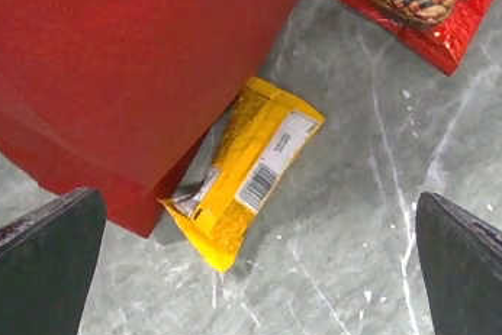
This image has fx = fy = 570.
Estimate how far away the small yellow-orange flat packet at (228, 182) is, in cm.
40.5
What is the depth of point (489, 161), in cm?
39.0
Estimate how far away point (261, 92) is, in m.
0.417
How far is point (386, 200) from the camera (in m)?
0.394
